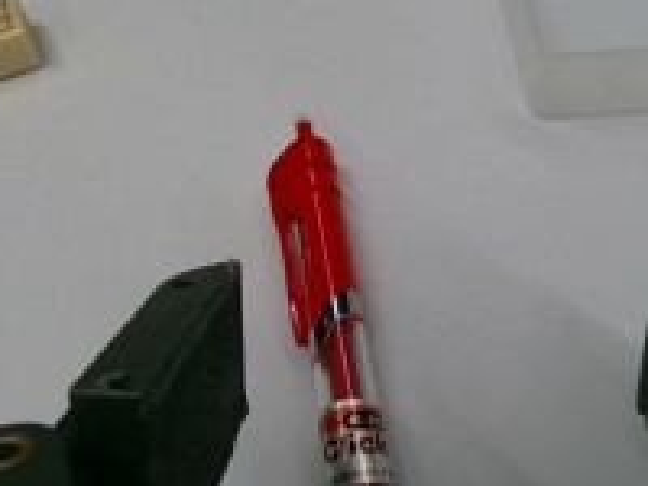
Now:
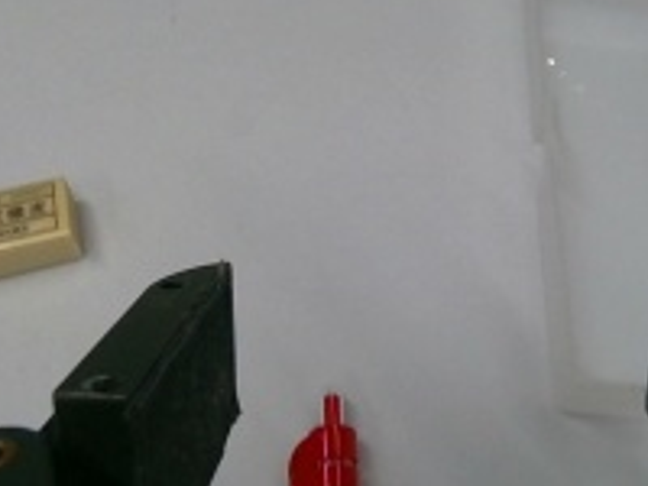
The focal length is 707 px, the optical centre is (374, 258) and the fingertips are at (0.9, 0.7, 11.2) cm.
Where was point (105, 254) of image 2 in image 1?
[64, 60]
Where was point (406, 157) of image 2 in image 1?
out of view
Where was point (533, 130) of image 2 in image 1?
out of view
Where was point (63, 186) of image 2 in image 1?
out of view
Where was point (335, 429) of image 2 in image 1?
[313, 142]
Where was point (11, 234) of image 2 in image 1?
out of view
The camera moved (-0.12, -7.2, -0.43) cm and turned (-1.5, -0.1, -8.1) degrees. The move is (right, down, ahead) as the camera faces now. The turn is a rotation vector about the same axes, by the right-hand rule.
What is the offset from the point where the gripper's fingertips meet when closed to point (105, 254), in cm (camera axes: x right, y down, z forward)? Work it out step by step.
In image 1: (64, 60)
Lens distortion: small
With the camera's turn undone = (64, 60) rotated by (1.5, 0.1, 8.1) degrees = (95, -2)
Shift in y = -2 - 254 = -256 px
Pixels from centre = -2 - 258 = -260 px
Depth = (focal length * move down - pixels from centre * move ahead) / shift = (707 * (-7.2) - (-260) * (-0.43)) / (-256) = (-5090.4 - 111.8) / (-256) = -5202.2 / (-256) = 20.3 cm
Right of the camera = (x - centre x) * depth / focal length = (105 - 374) * 20.3 / 707 = -7.7 cm
Down from the camera = (y - centre y) * depth / focal length = (254 - 258) * 20.3 / 707 = -0.1 cm
From the fingertips = (right, down, depth) - fingertips = (-7.7, -0.1, 20.3) - (0.9, 0.7, 11.2) = (-8.6, -0.8, 9.1) cm
If I closed now, would that point be between the fingertips? no
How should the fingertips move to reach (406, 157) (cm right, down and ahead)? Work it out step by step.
In image 1: out of view, so can't triangulate
Depth by eye ≈ 22.5 cm
Right of the camera = (x - centre x) * depth / focal length = (406 - 374) * 22.5 / 707 = 1.0 cm
Down from the camera = (y - centre y) * depth / focal length = (157 - 258) * 22.5 / 707 = -3.2 cm
From the fingertips = (right, down, depth) - fingertips = (1.0, -3.2, 22.5) - (0.9, 0.7, 11.2) = (0.1, -3.9, 11.3) cm
If I closed now, would that point be between the fingertips? no
